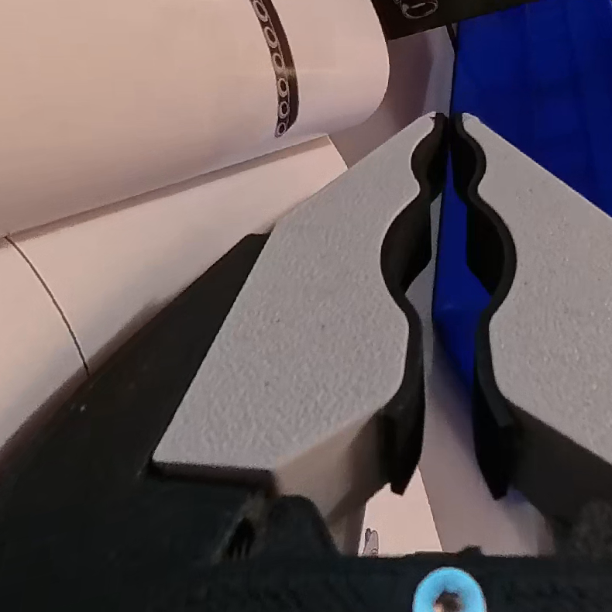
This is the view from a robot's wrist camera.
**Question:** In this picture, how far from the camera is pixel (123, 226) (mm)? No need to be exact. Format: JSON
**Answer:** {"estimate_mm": 114}

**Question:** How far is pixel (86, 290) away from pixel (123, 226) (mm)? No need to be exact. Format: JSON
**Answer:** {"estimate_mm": 13}

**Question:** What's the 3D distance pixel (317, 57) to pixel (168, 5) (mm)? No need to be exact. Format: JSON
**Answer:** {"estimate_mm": 41}

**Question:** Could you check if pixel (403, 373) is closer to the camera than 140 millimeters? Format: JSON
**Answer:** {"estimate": true}

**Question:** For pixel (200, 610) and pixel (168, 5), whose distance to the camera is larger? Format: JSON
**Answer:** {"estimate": "pixel (168, 5)"}

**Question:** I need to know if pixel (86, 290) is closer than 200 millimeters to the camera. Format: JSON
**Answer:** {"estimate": true}

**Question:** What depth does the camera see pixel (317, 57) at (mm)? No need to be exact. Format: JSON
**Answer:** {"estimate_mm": 119}

